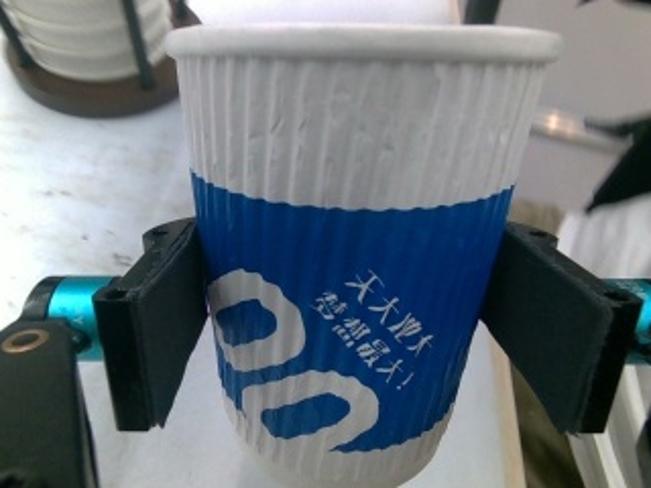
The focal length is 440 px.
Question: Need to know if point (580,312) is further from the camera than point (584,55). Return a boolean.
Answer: false

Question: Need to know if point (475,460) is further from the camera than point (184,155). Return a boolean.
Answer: false

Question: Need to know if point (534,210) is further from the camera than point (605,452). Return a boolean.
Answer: true

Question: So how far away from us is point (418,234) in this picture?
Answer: 6.4 cm

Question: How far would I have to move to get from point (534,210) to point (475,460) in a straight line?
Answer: 23.6 cm

